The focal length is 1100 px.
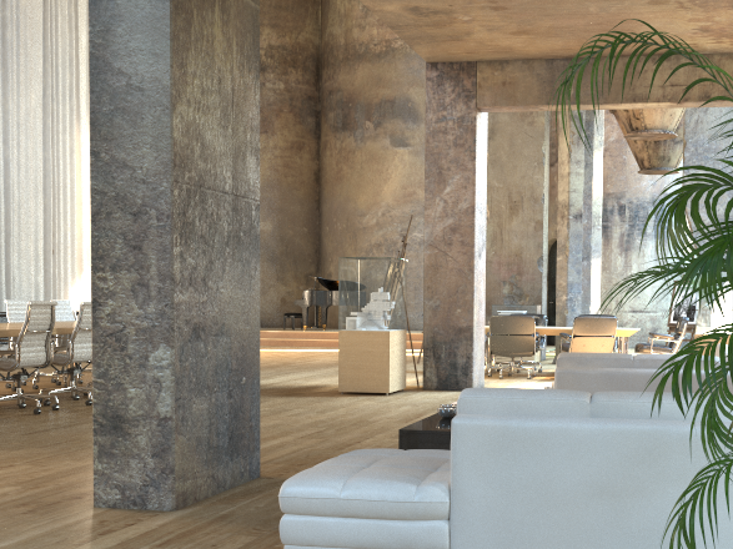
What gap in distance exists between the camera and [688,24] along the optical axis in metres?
11.0

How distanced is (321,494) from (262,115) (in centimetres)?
2498

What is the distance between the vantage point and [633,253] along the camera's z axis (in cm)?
2542

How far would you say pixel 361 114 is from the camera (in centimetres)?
2758

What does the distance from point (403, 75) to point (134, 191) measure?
2209cm

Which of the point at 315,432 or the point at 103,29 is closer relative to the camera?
the point at 103,29

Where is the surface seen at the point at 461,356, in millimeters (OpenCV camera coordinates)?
(1122, 968, 12915)

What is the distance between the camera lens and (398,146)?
89.0 feet

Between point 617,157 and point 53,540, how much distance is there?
22.3 metres

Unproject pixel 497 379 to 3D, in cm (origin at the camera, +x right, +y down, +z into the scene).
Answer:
(178, 144, 1480)

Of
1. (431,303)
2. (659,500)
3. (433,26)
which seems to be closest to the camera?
(659,500)

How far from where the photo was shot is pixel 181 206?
5.63 metres

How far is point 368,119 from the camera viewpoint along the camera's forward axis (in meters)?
27.5

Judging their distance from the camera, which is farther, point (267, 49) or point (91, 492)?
point (267, 49)

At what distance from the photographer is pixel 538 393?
4.19 metres

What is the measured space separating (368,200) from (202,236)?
2162 cm

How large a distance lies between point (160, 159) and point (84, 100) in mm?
16162

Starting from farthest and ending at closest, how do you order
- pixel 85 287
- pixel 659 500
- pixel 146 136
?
pixel 85 287
pixel 146 136
pixel 659 500

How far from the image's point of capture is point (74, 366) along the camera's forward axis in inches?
494

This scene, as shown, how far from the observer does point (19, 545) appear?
187 inches

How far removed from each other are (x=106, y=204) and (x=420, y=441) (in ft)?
6.56

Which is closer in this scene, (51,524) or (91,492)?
(51,524)

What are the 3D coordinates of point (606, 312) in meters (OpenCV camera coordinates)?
(5.66, 0.89, 25.60)
